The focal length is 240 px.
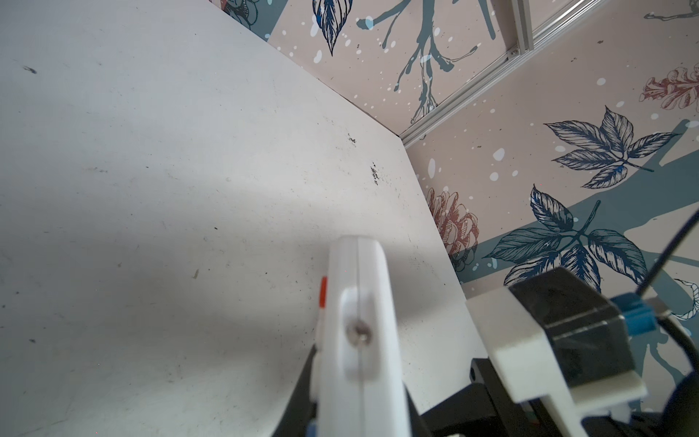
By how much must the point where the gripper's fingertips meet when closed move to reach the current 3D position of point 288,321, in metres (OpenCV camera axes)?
(-0.063, 0.056, 0.167)

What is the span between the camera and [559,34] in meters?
0.652

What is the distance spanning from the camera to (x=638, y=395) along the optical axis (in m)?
0.086

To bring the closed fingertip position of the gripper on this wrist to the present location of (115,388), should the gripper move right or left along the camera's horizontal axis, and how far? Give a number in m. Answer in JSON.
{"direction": "left", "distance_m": 0.146}

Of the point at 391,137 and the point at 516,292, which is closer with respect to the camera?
the point at 516,292

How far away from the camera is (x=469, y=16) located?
599 millimetres

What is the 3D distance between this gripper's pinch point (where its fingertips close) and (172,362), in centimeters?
16.2

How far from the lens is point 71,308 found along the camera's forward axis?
0.155 m

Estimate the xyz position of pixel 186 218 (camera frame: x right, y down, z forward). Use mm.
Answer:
(-151, 5, 229)

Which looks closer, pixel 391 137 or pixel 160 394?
pixel 160 394

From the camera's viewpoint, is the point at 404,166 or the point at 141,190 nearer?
the point at 141,190

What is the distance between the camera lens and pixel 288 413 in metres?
0.062

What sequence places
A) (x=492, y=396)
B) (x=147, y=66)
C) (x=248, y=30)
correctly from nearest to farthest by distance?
(x=492, y=396), (x=147, y=66), (x=248, y=30)

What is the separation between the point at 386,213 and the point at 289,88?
306 mm

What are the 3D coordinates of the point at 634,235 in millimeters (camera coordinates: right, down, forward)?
(615, 45, 526)

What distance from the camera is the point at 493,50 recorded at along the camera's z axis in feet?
2.294

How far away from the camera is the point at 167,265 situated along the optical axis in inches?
7.98

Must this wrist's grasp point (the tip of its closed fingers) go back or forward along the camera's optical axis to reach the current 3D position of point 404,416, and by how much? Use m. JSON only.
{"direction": "back", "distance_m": 0.040}

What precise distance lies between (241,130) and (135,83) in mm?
110

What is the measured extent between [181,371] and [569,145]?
2.775 feet

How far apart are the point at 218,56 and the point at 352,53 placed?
34.4 centimetres

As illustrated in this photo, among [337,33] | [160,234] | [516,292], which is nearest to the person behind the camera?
[516,292]

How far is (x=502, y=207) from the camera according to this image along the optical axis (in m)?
0.696

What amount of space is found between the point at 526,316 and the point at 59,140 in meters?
0.315

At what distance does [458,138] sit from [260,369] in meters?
0.811

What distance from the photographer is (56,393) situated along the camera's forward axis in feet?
0.454

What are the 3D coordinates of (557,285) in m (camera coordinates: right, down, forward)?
(0.086, 0.028, 0.101)
